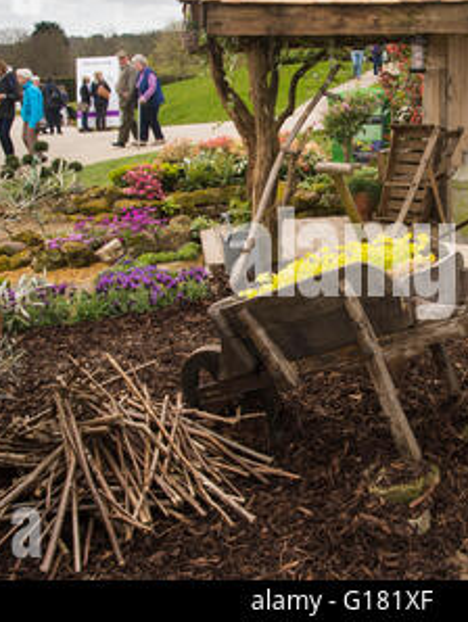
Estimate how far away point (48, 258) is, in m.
8.625
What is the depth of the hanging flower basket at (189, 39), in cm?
856.2
